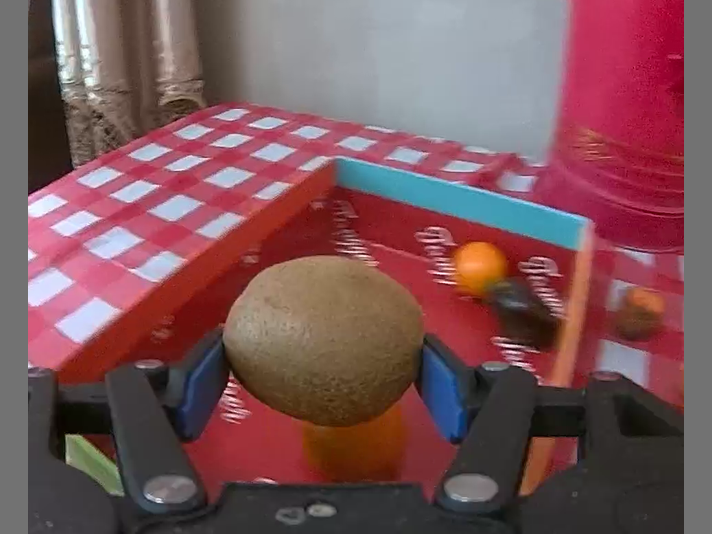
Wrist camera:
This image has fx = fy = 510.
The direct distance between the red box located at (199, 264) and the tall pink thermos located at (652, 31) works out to 12 in.
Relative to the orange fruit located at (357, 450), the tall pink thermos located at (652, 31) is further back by 3 in.
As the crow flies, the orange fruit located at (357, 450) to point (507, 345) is 5 in.
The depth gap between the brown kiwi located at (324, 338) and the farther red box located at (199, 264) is 5 in.
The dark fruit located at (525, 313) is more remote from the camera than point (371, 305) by 5 in.
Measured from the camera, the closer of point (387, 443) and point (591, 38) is point (387, 443).
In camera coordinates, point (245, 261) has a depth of 11 in.
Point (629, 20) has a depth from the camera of 11 in.
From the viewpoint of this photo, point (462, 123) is 21 in away.
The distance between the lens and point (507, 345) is 11 in.
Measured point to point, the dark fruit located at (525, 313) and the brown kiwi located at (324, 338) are 7 in apart.
